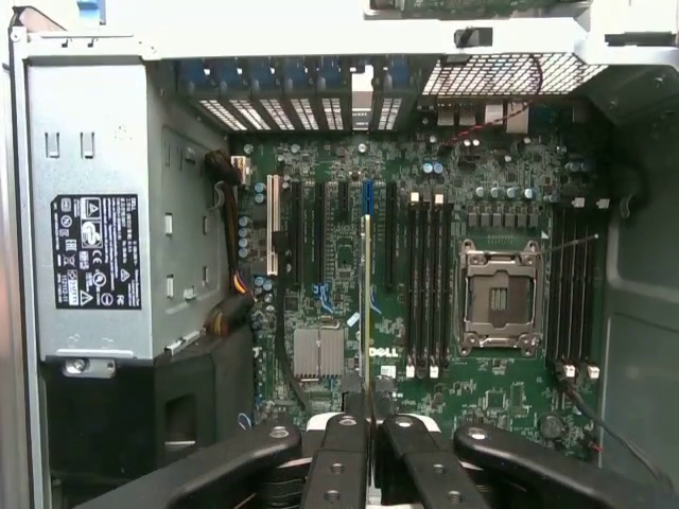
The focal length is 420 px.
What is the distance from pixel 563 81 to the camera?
29.1cm

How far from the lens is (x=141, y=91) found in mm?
226

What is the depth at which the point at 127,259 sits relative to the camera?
0.764 ft

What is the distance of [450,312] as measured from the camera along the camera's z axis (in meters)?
0.371

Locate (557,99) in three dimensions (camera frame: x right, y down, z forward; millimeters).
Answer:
(174, -127, 328)

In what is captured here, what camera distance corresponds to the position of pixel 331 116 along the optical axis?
0.314 m

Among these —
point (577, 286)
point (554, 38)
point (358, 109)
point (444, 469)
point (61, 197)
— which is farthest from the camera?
point (577, 286)

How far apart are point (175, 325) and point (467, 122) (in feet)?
0.902

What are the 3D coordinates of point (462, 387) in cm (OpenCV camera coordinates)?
(11.2, 11.6, 37.7)

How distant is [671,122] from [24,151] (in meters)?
0.410

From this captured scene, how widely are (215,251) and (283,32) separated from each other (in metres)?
0.187

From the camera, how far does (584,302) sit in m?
0.365

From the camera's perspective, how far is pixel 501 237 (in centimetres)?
36.7

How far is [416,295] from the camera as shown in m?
0.371

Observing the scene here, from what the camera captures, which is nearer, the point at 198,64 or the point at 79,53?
the point at 79,53

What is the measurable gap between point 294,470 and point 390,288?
11.24 inches

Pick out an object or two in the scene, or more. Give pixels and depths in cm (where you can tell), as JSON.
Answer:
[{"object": "ram", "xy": [367, 297]}, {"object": "power supply", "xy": [97, 211], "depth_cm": 23.1}, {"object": "processor socket", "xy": [501, 297], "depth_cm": 36.7}]

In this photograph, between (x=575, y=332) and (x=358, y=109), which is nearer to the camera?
(x=358, y=109)
